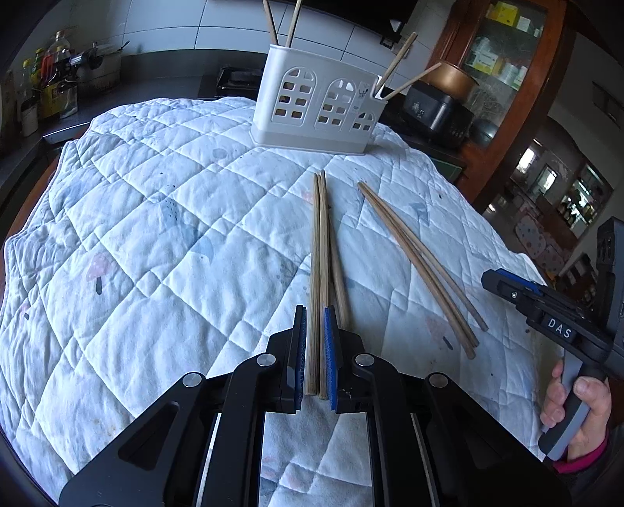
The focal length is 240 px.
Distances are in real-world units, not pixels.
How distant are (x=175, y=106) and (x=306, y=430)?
20.65 inches

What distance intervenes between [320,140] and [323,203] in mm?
149

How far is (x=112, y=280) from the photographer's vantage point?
123 mm

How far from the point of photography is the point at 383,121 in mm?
778

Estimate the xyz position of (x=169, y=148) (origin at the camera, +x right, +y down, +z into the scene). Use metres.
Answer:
(-0.184, -0.132, 0.244)

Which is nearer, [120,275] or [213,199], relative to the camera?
[120,275]

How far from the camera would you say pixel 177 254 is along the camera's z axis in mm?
157

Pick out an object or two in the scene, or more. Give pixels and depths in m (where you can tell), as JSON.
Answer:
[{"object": "white utensil holder", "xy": [318, 105], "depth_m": 0.280}, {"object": "wooden cabinet", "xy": [507, 58]}, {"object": "quilted cloth", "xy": [155, 233], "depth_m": 0.161}]

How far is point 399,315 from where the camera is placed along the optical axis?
18.0 cm

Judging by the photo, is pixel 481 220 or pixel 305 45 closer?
pixel 481 220

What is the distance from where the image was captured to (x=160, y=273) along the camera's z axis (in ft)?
0.467

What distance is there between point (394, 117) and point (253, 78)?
2.133ft

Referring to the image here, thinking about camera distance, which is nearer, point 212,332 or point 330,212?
point 212,332

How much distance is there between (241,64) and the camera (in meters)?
0.725

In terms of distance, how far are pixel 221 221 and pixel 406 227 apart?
198 millimetres

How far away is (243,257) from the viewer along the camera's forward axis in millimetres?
173

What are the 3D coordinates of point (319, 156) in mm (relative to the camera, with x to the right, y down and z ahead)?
(6, -137, 327)

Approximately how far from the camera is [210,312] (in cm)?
13.8
